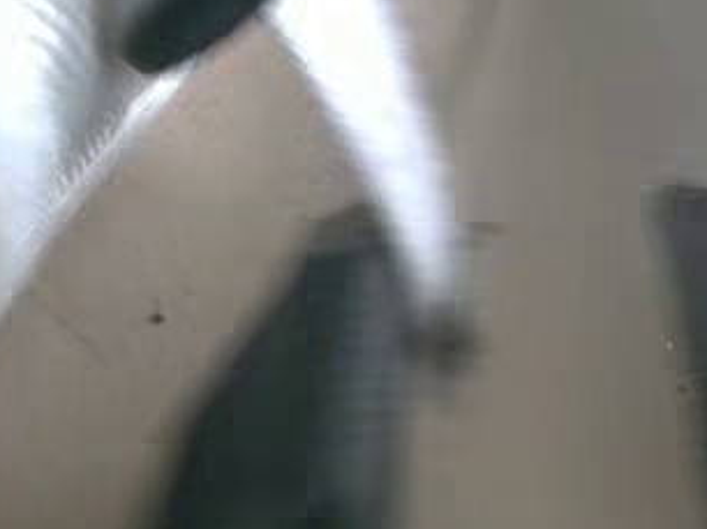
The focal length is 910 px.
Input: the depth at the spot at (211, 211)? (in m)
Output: 0.107m
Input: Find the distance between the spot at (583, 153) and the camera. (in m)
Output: 0.166m
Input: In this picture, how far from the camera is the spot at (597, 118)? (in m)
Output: 0.175m
